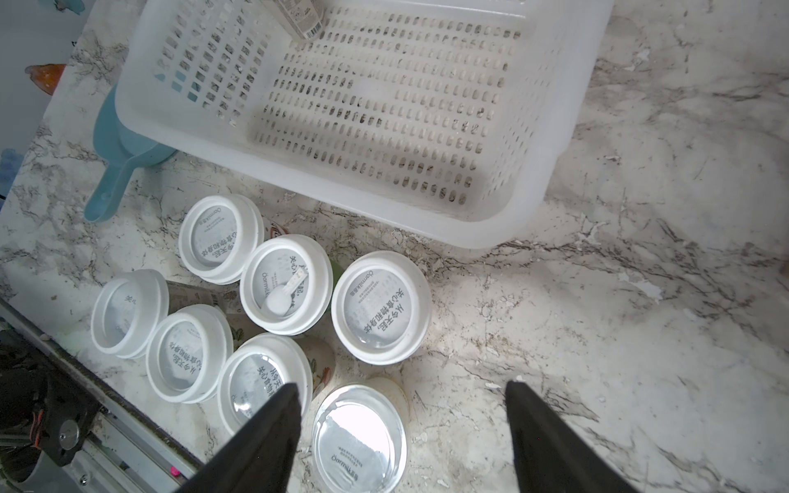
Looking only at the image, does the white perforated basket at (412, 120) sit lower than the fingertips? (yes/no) No.
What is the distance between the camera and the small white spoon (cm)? From the look of it, the small white spoon is 21.0 cm from the camera.
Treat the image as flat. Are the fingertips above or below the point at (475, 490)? In the image, the fingertips are above the point at (475, 490).
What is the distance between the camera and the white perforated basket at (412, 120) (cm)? From the look of it, the white perforated basket is 27.6 cm from the camera.
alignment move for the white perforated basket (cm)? To line the gripper up with the white perforated basket, it should move 1.3 cm right and 6.8 cm up.
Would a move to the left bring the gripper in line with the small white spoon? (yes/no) yes
